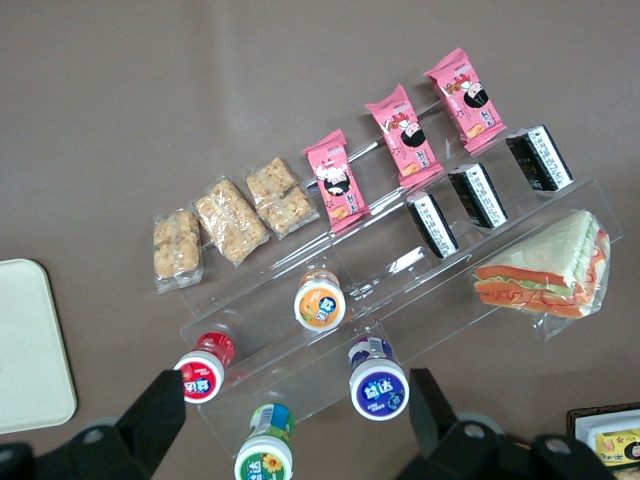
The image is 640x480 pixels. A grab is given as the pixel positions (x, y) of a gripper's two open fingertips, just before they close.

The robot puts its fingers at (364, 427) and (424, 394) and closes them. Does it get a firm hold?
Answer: No

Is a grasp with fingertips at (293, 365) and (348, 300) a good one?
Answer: No

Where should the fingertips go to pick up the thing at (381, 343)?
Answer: [[336, 380], [406, 353]]

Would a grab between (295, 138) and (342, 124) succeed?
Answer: No

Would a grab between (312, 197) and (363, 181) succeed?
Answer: Yes

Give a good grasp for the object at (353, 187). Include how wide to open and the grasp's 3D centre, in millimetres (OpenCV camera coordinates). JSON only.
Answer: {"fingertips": [[312, 192], [359, 174]], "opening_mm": 68, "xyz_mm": [16, -78, 530]}

